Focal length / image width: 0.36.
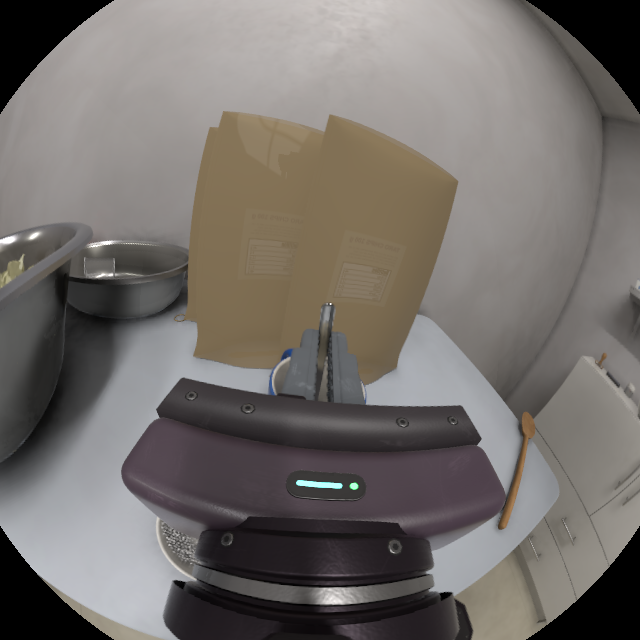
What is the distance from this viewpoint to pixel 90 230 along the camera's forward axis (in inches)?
6.28

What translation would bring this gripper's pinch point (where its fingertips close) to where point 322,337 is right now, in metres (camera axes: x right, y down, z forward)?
(-0.001, -0.004, -0.004)

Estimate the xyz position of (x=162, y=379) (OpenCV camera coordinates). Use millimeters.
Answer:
(-199, 75, 236)

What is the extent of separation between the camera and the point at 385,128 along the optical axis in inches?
14.97

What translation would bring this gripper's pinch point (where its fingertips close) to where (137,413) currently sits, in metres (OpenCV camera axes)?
(-0.205, 0.088, 0.020)

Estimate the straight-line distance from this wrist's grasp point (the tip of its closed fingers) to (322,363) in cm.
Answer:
1.6

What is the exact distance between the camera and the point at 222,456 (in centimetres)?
4.8

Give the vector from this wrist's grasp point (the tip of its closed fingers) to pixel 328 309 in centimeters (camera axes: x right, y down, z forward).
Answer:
(0.3, -2.3, -1.6)

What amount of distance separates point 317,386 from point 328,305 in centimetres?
6.9

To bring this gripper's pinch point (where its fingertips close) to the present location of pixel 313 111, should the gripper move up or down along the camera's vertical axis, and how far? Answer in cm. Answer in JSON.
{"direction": "up", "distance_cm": 46.0}

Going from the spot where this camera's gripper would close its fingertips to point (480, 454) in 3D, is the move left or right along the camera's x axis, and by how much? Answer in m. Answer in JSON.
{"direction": "right", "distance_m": 0.048}

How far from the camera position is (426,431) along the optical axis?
63 millimetres

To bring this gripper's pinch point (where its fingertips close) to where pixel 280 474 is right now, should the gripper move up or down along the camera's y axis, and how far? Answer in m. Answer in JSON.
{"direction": "down", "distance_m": 0.021}

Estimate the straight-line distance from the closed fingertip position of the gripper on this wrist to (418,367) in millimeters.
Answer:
309

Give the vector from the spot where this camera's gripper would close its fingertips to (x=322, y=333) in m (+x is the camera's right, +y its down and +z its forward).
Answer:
(-0.001, -0.007, -0.006)

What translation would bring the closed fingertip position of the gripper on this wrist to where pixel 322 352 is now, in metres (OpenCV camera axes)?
(-0.001, 0.007, 0.000)

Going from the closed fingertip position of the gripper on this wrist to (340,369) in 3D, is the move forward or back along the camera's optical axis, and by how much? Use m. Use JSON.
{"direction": "back", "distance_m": 0.047}

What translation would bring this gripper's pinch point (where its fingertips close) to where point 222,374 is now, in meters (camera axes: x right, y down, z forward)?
(-0.131, 0.055, 0.114)
